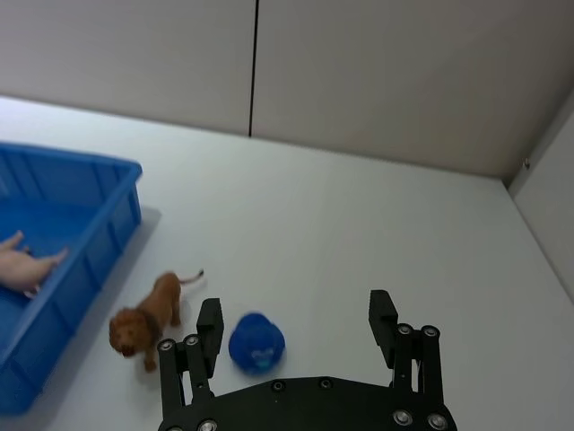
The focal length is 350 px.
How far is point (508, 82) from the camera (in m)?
0.479
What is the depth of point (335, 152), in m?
0.587
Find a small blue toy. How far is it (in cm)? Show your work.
Location: (256, 340)
Edge pixels: (235, 328), (277, 364)
Size in the image = sqrt((277 - 235)^2 + (364 - 328)^2) = 55 px
Physical size: about 4.6 cm
Depth = focal length * physical size / size in the image = 350 * 4.6 / 55 = 29.3 cm
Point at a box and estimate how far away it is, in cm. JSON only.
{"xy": [90, 162], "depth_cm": 36.9}
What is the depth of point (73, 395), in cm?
26.5
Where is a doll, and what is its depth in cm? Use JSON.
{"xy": [22, 267], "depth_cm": 30.6}
